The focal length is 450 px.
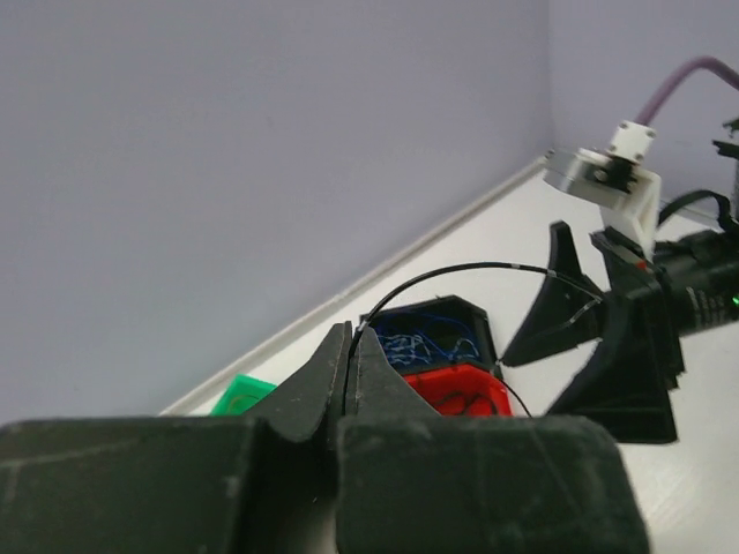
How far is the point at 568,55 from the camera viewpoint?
800mm

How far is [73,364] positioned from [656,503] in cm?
74.7

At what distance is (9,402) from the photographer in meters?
0.62

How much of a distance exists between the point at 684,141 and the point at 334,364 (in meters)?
0.83

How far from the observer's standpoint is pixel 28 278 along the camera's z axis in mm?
556

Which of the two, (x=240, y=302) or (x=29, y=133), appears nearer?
(x=29, y=133)

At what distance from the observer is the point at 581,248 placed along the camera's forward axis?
2.387 feet

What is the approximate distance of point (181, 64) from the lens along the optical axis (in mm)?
533

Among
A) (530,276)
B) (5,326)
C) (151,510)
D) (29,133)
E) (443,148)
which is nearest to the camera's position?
(151,510)

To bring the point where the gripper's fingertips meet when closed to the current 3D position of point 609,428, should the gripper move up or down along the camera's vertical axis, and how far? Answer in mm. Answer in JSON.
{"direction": "down", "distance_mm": 69}

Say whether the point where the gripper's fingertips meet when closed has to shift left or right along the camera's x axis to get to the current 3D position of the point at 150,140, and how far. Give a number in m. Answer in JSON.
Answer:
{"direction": "left", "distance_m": 0.269}

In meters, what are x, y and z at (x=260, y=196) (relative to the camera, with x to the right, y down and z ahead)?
(-0.167, -0.128, 0.669)

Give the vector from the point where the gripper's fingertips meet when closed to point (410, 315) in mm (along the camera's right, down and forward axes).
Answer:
(59, 30, 496)

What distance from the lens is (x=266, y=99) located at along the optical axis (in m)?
0.60

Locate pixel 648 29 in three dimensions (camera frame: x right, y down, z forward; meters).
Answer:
(0.408, -0.377, 0.662)

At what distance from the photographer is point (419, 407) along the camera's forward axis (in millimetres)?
80

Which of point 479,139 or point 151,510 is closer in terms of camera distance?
point 151,510

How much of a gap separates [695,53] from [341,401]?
0.79m

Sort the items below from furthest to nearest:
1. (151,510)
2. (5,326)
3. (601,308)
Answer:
(5,326), (601,308), (151,510)

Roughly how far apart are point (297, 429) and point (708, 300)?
0.28 meters

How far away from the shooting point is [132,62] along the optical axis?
0.51 meters

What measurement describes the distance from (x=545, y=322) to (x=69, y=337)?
616mm

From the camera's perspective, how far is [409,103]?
0.73 meters

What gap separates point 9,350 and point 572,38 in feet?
3.23

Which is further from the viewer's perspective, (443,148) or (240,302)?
(443,148)

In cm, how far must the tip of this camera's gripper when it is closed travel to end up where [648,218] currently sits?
20.0

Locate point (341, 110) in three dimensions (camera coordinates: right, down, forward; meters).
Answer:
(-0.047, -0.257, 0.669)
